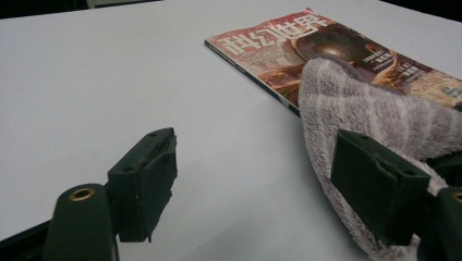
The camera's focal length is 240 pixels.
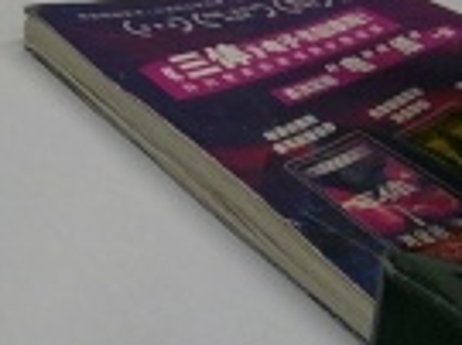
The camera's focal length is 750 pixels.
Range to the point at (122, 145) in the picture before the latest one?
Estimated at 16.8 centimeters.
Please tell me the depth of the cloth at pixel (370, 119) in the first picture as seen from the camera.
It's 13.2 centimeters away.
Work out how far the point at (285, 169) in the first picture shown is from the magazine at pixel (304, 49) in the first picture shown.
Around 18.2 centimeters, point to point.
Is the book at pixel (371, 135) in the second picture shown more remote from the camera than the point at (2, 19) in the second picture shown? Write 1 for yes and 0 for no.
0
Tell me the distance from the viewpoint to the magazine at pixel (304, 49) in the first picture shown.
Around 28.6 centimeters.
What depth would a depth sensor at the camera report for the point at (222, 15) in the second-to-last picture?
Maybe 36.9 centimeters.
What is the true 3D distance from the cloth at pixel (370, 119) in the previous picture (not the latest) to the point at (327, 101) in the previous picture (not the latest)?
Best guess: 2.8 centimeters.
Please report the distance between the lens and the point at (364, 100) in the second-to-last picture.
Roughly 13.9 centimeters from the viewpoint.
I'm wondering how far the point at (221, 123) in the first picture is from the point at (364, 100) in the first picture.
Around 10.3 centimeters.
